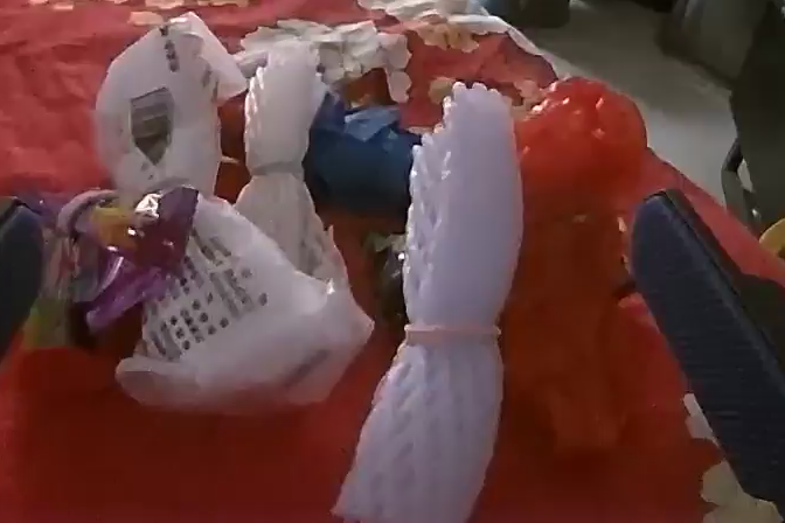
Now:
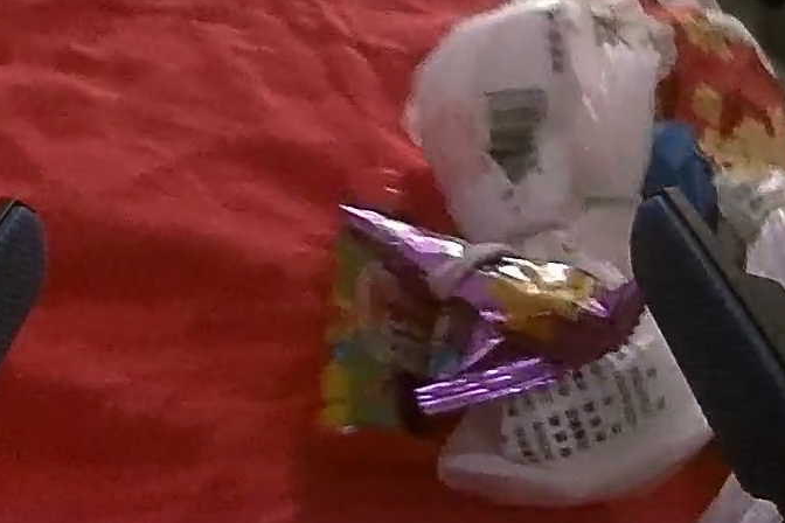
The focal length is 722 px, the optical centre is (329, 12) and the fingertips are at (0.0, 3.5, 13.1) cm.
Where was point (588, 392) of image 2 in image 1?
[192, 294]
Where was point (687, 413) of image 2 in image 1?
[295, 309]
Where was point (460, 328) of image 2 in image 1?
[96, 260]
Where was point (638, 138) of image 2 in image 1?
[293, 118]
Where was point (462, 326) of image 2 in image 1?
[97, 258]
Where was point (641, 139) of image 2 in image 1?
[296, 118]
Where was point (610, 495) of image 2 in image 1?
[250, 389]
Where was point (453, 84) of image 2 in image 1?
[107, 100]
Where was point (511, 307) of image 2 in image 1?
[108, 231]
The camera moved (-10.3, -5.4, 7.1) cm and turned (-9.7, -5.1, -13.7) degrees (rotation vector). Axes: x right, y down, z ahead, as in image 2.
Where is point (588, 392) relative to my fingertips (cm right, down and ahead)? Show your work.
Match in image 1: (192, 294)
Lens distortion: too large to triangulate
Depth by eye ≈ 15.4 cm
Right of the camera ≈ 6.5 cm
Down from the camera ≈ 9.5 cm
From the fingertips = (right, down, depth) - fingertips = (6.5, 9.5, 15.4) - (0.0, 3.5, 13.1) = (6.5, 6.0, 2.3) cm
Between the fingers? no
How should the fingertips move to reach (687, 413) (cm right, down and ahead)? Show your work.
Match in image 1: (295, 309)
Lens distortion: too large to triangulate
Depth by eye ≈ 15.1 cm
Right of the camera ≈ 9.4 cm
Down from the camera ≈ 10.6 cm
From the fingertips = (right, down, depth) - fingertips = (9.4, 10.6, 15.1) - (0.0, 3.5, 13.1) = (9.4, 7.1, 2.0) cm
Between the fingers? no
